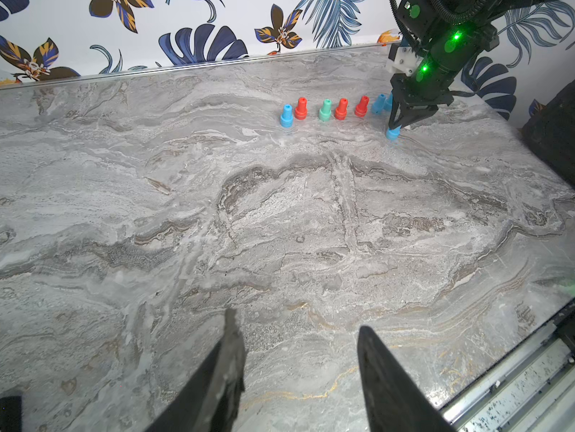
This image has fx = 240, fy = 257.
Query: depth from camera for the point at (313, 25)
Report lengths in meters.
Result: 0.630m
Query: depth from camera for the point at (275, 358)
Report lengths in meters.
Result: 0.301m
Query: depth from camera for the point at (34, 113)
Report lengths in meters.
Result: 0.453m
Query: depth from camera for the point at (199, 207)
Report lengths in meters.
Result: 0.388m
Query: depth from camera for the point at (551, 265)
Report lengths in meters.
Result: 0.390m
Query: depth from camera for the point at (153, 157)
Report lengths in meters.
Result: 0.428m
